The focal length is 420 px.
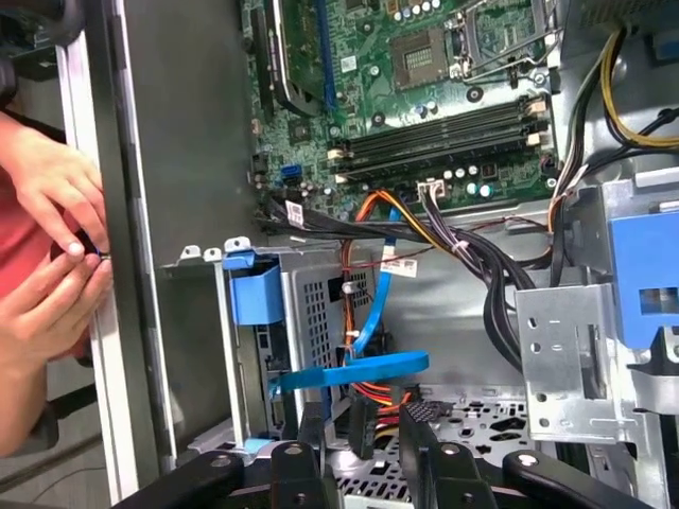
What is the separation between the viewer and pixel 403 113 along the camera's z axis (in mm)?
329

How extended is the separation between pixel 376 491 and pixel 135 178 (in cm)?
21.7

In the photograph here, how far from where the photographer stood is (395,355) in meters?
0.21

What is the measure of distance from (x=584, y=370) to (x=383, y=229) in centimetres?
15.0

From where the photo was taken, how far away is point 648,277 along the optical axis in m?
0.14

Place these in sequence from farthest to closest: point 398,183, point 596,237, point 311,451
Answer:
point 398,183 > point 596,237 > point 311,451

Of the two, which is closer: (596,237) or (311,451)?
(311,451)

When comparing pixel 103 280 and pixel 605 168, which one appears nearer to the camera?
pixel 605 168

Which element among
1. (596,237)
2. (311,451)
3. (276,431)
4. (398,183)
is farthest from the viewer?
(398,183)

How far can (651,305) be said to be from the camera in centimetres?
14.3

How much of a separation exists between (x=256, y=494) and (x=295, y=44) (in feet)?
0.96

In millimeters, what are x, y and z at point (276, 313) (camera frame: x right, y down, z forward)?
(-33, 29, 229)

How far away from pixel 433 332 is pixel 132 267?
9.03 inches

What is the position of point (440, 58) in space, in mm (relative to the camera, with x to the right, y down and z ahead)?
(78, -150, 314)

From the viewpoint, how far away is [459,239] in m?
0.27

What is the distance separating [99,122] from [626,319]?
28.1cm

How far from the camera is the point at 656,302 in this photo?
14.3 centimetres

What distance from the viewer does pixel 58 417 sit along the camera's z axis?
793 mm

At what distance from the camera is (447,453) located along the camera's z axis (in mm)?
115

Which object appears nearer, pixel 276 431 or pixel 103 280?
pixel 276 431

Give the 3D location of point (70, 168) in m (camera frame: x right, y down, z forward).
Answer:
(-0.298, -0.102, 0.466)

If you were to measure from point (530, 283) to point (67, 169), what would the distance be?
1.584 feet

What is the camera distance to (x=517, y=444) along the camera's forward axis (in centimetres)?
24.9
